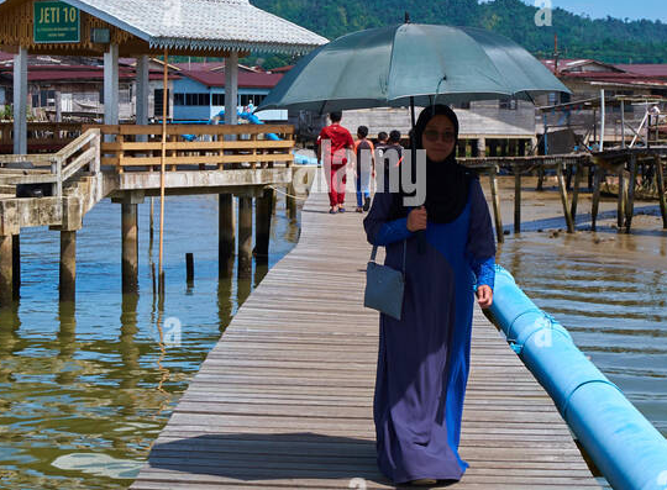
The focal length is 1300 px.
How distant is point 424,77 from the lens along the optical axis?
745 cm

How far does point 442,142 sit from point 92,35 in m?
17.9

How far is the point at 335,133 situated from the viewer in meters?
24.8

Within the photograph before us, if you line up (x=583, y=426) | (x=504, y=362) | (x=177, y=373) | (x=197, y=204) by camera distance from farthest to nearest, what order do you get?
(x=197, y=204), (x=177, y=373), (x=504, y=362), (x=583, y=426)

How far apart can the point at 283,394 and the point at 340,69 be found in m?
2.83

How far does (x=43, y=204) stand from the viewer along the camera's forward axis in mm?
20888

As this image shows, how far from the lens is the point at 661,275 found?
92.2 feet

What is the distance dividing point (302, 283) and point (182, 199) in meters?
43.9

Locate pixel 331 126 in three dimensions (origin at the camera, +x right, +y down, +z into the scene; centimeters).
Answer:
(-3, -219, 2395)

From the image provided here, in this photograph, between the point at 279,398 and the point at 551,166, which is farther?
the point at 551,166

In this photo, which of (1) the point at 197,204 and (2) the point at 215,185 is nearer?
(2) the point at 215,185

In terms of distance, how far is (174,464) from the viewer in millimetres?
7679

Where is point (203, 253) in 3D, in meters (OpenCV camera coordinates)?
(-3.34, 0.22, 33.39)

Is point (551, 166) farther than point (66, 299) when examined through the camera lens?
Yes

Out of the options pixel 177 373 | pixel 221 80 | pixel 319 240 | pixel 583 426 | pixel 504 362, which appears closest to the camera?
pixel 583 426

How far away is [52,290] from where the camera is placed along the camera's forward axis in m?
25.1

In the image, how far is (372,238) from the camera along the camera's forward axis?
24.2 ft

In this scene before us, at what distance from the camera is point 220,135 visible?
25.5 metres

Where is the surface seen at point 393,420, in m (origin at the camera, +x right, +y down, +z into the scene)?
(0.33, 0.97, 7.19)

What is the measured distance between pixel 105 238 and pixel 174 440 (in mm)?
30299

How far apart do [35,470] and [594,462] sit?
5463mm

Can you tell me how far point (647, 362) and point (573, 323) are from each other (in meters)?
3.60

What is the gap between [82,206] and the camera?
2149 cm
